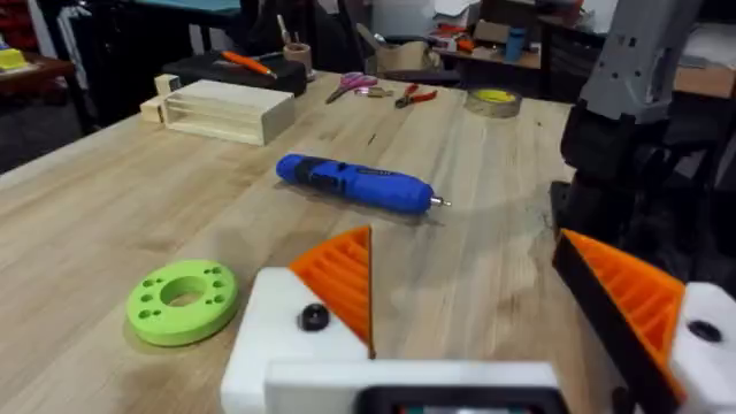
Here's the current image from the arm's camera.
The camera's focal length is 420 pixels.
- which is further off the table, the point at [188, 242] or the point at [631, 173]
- The point at [631, 173]
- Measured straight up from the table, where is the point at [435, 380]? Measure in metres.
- 0.209 metres
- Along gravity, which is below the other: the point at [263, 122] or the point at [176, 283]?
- The point at [176, 283]
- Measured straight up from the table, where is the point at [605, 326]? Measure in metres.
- 0.180 metres
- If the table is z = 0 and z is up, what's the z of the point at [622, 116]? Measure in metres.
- 0.155 metres
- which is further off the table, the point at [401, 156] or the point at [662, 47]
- The point at [662, 47]
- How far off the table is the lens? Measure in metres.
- 0.280 metres
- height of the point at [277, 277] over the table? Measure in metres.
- 0.195 metres
